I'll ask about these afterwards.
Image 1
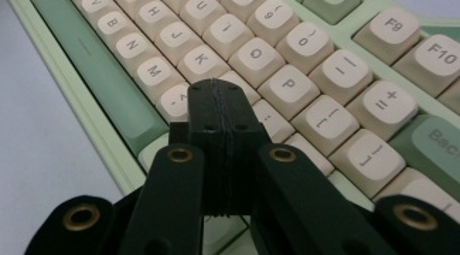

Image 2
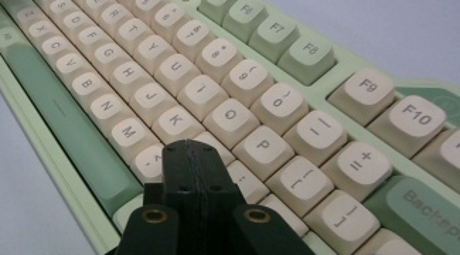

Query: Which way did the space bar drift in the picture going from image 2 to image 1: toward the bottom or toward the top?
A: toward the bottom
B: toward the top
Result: B
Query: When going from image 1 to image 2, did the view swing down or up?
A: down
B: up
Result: B
